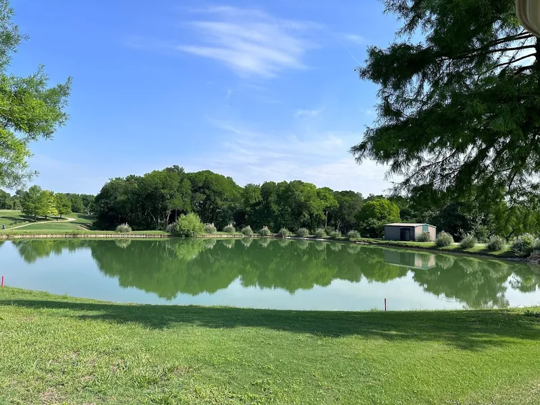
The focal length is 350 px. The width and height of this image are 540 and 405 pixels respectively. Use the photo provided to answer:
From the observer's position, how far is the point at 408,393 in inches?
118

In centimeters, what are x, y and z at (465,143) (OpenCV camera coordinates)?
(273, -82, 492)

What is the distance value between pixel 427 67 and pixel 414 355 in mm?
4936

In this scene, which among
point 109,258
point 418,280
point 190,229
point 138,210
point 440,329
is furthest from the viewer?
point 138,210

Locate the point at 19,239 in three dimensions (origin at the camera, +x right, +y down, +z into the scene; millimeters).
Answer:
(-25089, 3691, 35344)

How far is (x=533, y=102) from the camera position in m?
4.64

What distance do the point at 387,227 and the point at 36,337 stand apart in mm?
42233

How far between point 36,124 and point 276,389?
3.98 m

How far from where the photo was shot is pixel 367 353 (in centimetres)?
394

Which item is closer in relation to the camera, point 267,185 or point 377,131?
point 377,131

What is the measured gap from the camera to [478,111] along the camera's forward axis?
14.5 ft

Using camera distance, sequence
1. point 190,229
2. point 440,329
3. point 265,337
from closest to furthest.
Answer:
1. point 265,337
2. point 440,329
3. point 190,229

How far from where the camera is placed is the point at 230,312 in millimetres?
7020

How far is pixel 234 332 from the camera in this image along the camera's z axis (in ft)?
15.7

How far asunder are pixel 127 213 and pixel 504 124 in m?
57.8

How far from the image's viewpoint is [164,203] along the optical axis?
175 ft

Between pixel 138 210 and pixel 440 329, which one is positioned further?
pixel 138 210

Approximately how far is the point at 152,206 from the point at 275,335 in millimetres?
54563

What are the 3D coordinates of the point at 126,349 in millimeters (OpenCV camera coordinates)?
(-1494, 1536, 3670)

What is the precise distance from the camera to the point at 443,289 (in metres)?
15.0

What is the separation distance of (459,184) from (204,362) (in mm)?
5398

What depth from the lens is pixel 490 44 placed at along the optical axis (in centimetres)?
583

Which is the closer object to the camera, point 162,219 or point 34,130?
point 34,130
